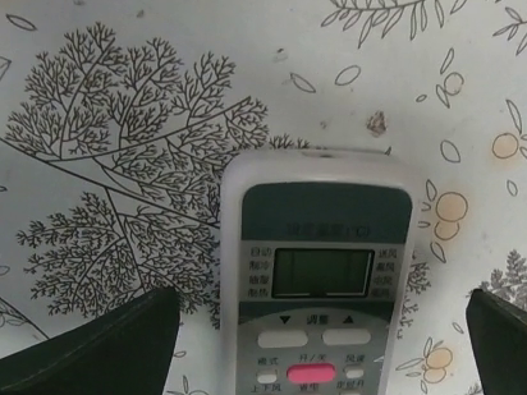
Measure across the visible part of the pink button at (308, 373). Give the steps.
Real size ≈ 1.5 cm
Endpoints: (287, 373), (334, 373)
Size in the image = 334 − 287 = 47 px
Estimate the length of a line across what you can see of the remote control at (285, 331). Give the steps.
Real size ≈ 5.2 cm
Endpoints: (221, 331), (395, 333)
Size in the image = √((395 − 221)² + (333 − 331)²) = 174 px
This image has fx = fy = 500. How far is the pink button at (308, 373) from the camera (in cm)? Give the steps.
Distance = focal length × real size / size in the image = 500 × 1.5 / 47 = 16.0 cm
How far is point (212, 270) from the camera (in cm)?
15.0
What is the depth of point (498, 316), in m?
0.124
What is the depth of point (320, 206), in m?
0.131
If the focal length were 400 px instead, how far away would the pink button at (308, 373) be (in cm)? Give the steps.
Distance = focal length × real size / size in the image = 400 × 1.5 / 47 = 12.8 cm
